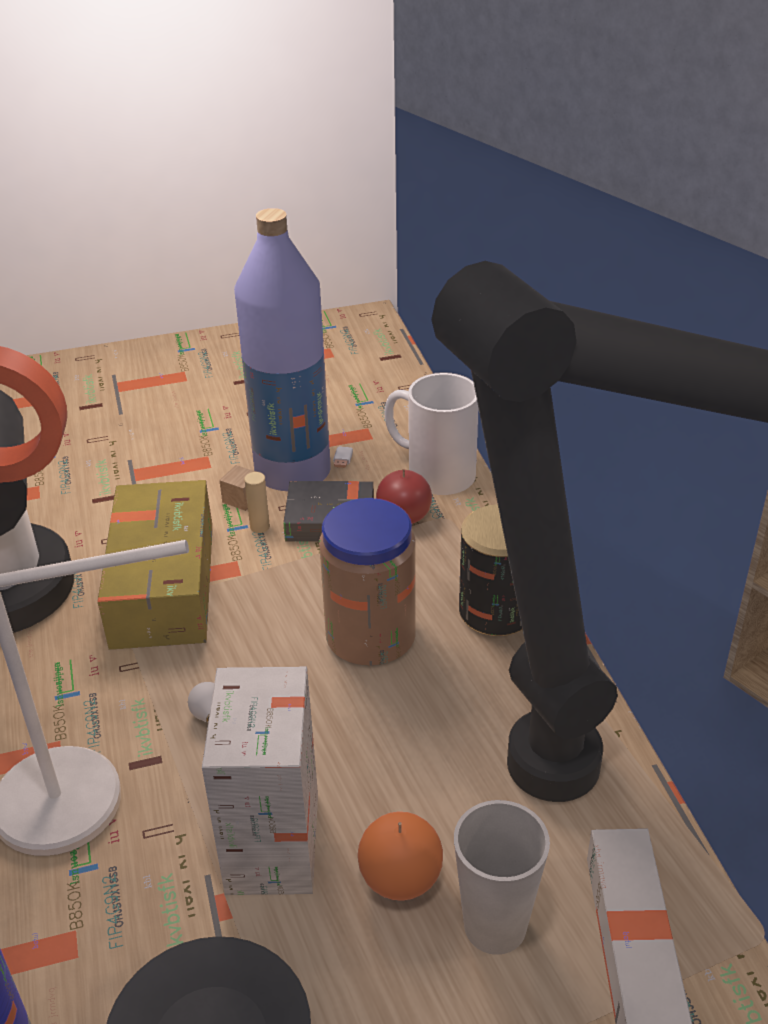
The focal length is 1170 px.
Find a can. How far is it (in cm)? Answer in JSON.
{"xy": [486, 576], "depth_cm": 108.2}
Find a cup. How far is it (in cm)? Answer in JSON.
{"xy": [499, 853], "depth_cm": 87.6}
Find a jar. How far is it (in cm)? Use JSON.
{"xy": [368, 581], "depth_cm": 103.0}
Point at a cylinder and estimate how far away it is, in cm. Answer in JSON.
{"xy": [257, 502], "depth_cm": 123.3}
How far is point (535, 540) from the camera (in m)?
0.793
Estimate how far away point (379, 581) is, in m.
1.032
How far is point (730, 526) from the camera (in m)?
2.713
